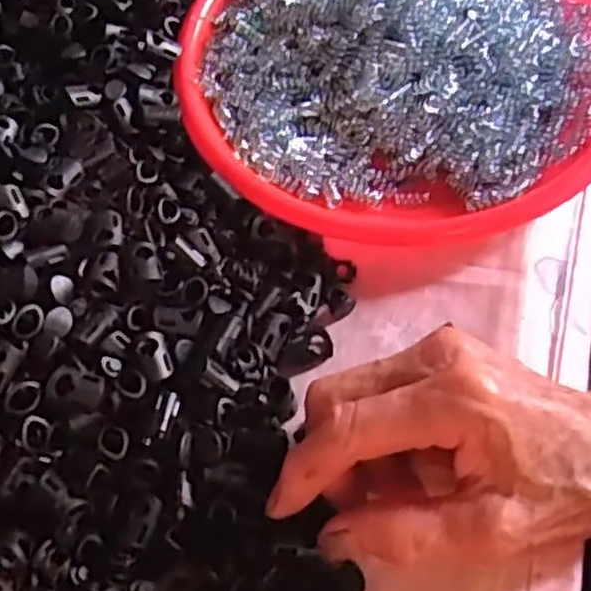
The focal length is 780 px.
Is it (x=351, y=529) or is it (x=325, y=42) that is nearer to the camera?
(x=351, y=529)

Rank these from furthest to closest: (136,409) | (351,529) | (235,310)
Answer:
(235,310) → (136,409) → (351,529)

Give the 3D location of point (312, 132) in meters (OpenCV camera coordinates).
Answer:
(0.008, -0.079, 0.368)

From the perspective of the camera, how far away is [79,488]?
0.971 feet

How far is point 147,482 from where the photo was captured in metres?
0.299

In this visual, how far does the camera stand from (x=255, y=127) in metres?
0.372

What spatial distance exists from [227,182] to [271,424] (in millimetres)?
111

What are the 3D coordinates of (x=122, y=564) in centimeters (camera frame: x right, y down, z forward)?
(-6.2, 9.7, 29.5)

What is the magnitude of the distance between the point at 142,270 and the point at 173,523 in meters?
0.099

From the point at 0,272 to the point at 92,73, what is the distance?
127 millimetres

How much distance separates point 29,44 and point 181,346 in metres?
0.218

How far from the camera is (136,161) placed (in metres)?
0.350

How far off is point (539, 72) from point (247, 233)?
0.163m

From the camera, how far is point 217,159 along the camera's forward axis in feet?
1.201

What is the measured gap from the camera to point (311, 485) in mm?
274

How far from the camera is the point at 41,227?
0.325 meters

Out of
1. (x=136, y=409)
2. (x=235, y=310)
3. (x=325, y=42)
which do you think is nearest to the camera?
(x=136, y=409)

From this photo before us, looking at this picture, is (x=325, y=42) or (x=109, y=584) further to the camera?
(x=325, y=42)

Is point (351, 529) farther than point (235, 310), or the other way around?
point (235, 310)

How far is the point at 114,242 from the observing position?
328 mm

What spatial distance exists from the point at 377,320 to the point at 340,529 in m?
0.098

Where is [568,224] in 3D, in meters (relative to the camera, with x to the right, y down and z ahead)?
(0.131, -0.034, 0.364)

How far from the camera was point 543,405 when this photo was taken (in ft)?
0.858
